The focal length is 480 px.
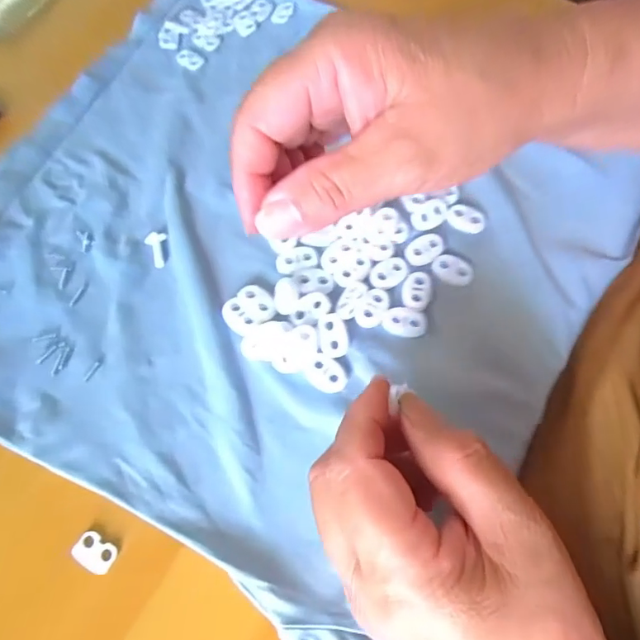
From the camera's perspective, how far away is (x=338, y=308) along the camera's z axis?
0.25m

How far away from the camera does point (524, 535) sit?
0.477 ft

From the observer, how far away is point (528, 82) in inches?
6.27

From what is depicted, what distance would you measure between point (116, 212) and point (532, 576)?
26.6 cm

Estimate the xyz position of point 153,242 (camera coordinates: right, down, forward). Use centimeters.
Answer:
(-9.2, -4.3, 27.2)

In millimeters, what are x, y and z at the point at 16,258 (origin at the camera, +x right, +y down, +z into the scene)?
(-165, -34, 269)

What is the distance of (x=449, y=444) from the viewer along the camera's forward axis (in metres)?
0.16

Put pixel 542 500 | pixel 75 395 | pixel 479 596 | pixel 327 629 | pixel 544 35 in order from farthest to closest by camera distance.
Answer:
pixel 75 395, pixel 542 500, pixel 327 629, pixel 544 35, pixel 479 596

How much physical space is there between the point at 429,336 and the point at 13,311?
0.714 feet

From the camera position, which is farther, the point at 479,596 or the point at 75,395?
the point at 75,395

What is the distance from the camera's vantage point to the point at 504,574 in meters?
0.14

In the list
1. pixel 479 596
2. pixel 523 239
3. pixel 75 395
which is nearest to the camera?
pixel 479 596

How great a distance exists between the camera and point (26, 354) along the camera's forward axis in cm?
24.7

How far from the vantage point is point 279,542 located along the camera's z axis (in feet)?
0.69

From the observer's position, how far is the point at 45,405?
0.778ft

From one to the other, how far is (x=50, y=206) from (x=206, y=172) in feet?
0.30

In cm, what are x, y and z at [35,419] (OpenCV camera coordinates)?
(-13.6, 4.8, 23.4)

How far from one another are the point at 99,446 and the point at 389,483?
15.0cm

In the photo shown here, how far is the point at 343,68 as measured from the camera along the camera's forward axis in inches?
6.14

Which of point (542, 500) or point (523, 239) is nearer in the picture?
point (542, 500)

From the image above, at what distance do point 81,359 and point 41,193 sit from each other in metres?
0.11

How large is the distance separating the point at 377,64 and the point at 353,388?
0.14m

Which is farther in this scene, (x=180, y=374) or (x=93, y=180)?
(x=93, y=180)
